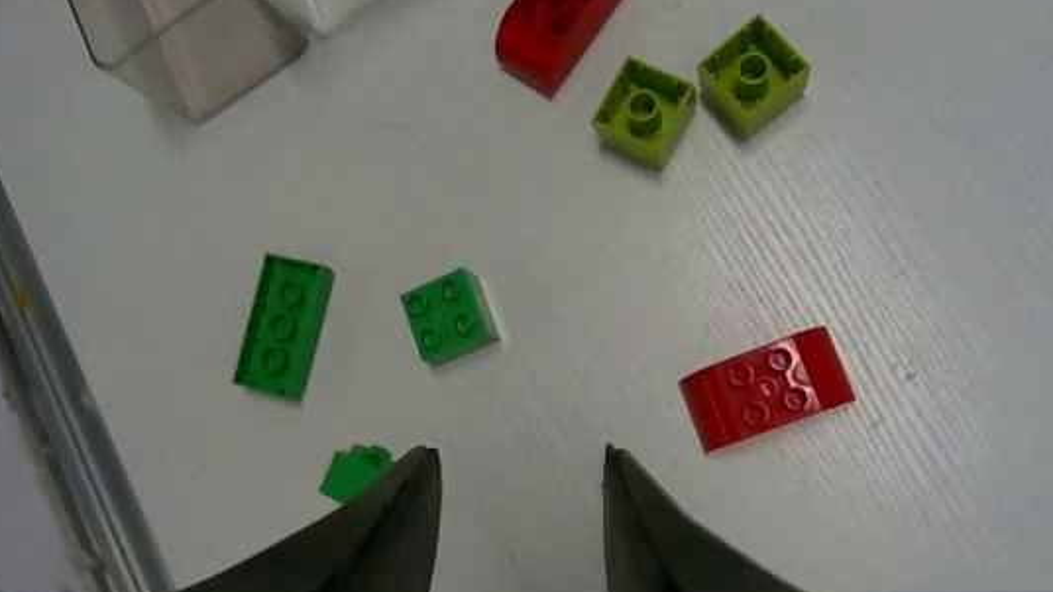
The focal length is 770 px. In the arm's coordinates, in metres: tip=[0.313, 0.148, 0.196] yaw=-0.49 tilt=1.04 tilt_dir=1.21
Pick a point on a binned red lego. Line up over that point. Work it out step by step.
Binned red lego: at (784, 380)
Spot straight below the gripper: (629, 478)
Gap right in the image ~ 0.063 m
Gap up in the image ~ 0.038 m
Image right, in the arm's axes = (cos(yaw), sin(yaw)) = (cos(-0.49), sin(-0.49)) = (0.882, -0.471)
Image up, in the arm's axes = (-sin(yaw), cos(yaw)) = (0.471, 0.882)
Move = gap right * image right + gap up * image up = 0.063 * (0.882, -0.471) + 0.038 * (0.471, 0.882) = (0.073, 0.004) m
Goal = tip + move = (0.313, 0.148) + (0.073, 0.004) = (0.386, 0.152) m
Distance to move = sqrt(0.073**2 + 0.004**2) = 0.073 m
Lined up before moving (within 0.02 m)? 0.073 >= 0.02, so no
